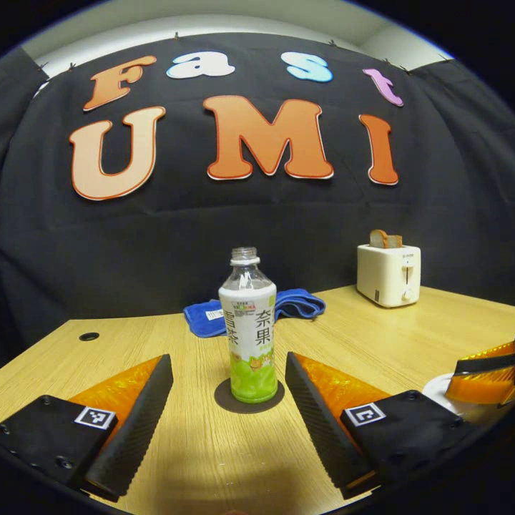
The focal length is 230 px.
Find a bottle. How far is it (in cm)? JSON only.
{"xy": [249, 290], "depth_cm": 20.1}
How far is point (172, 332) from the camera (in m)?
0.48
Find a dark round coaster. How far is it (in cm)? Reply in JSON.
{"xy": [227, 401], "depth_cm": 23.3}
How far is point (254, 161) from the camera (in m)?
0.53
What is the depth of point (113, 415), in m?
0.07
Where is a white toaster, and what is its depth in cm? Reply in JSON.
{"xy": [388, 274], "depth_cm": 43.8}
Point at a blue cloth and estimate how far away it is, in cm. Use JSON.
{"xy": [300, 305], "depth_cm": 48.4}
